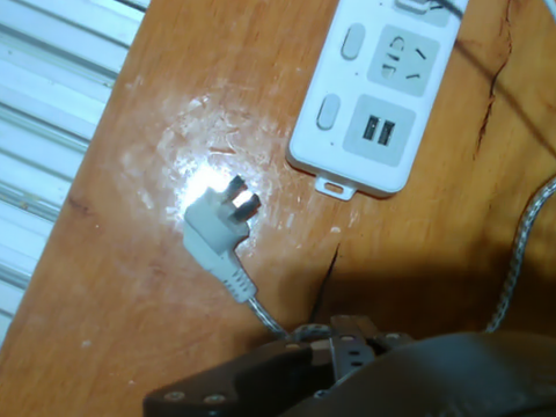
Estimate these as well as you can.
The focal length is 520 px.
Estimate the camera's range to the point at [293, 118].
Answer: around 32.8 cm
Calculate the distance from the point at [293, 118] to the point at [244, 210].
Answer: around 7.0 cm
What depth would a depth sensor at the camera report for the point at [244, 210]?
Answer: around 29.9 cm
